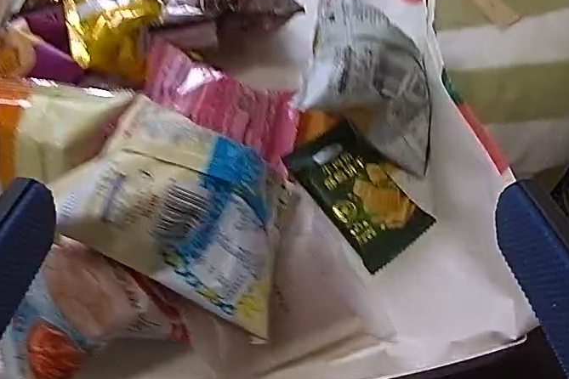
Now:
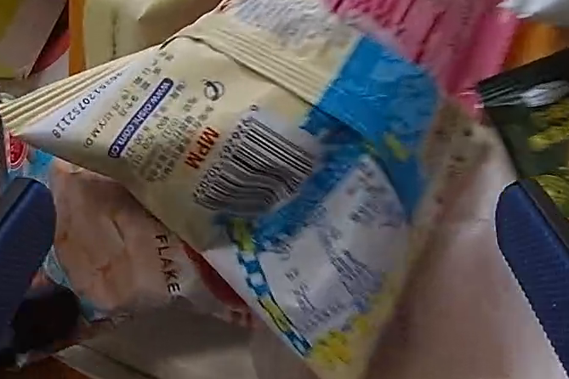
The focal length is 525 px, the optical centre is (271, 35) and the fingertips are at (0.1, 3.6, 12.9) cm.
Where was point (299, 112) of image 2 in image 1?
[196, 178]
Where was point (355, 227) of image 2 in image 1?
[239, 233]
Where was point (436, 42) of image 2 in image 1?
[251, 136]
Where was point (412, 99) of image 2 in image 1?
[251, 164]
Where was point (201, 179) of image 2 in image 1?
[152, 223]
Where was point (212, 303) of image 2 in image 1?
[159, 318]
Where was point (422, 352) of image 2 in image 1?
[295, 312]
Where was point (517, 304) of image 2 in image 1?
[345, 272]
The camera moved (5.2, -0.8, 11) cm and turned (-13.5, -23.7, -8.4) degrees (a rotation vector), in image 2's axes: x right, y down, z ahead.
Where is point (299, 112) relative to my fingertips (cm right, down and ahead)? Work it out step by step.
In image 1: (196, 178)
Lens distortion: small
Without the rotation = (196, 178) rotated by (13.5, 23.7, 8.4) degrees = (405, 55)
Shift in x = 405 - 299 = 106 px
Pixels from centre = 405 - 271 = 134 px
Depth = (focal length × move right - pixels from centre × move ahead) / shift = (525 × 5.2 - 134 × 11) / 106 = (2730 - 1474) / 106 = 1256 / 106 = 11.8 cm
Right of the camera = (x - centre x) × depth / focal length = (299 - 271) × 11.8 / 525 = 0.6 cm
Down from the camera = (y - centre y) × depth / focal length = (112 - 35) × 11.8 / 525 = 1.7 cm
Offset = (right, down, depth) - fingertips = (0.6, 1.7, 11.8) - (0.1, 3.6, 12.9) = (0.5, -1.9, -1.1) cm
Between the fingers? no
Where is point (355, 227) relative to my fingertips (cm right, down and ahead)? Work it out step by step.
In image 1: (239, 233)
Lens distortion: noticeable, but triangulation still works here
Without the rotation = (239, 233) rotated by (13.5, 23.7, 8.4) degrees = (439, 116)
Shift in y = 116 - 227 = -111 px
Pixels from centre = 116 - 35 = 81 px
Depth = (focal length × move down - pixels from centre × move ahead) / shift = (525 × (-0.8) - 81 × 11) / (-111) = (-420 - 891) / (-111) = -1311 / (-111) = 11.8 cm
Right of the camera ≈ 2.0 cm
Down from the camera ≈ 4.6 cm
Offset = (right, down, depth) - fingertips = (2.0, 4.6, 11.8) - (0.1, 3.6, 12.9) = (1.9, 1.0, -1.1) cm
Between the fingers? yes
